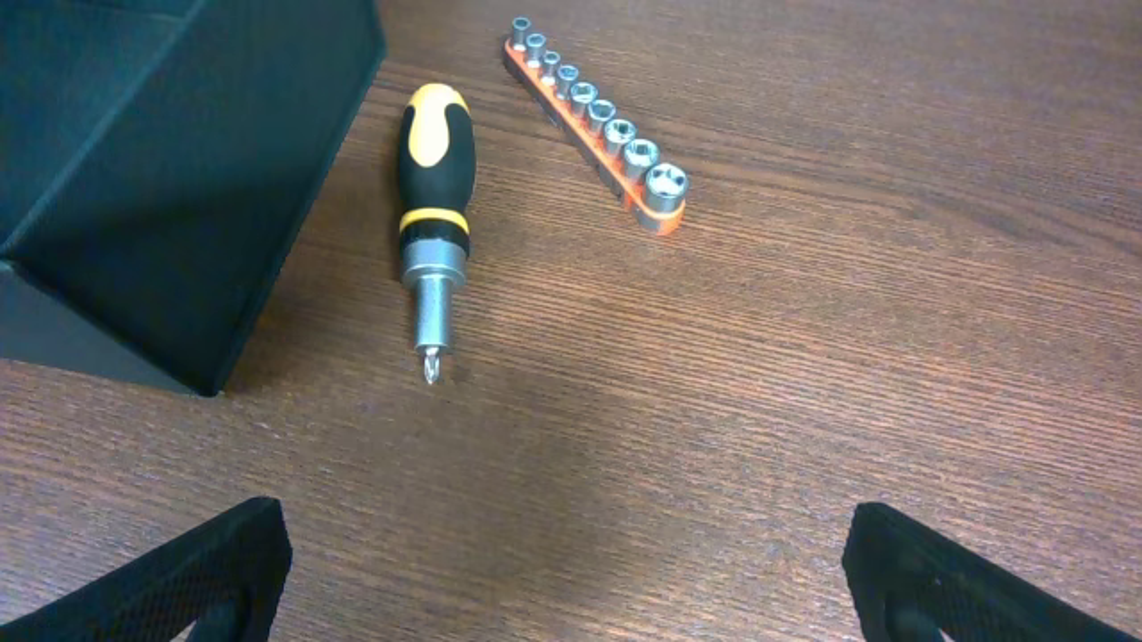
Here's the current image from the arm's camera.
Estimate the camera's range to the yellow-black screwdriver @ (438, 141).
It's 8 inches away.

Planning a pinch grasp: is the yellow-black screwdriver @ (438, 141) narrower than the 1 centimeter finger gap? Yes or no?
no

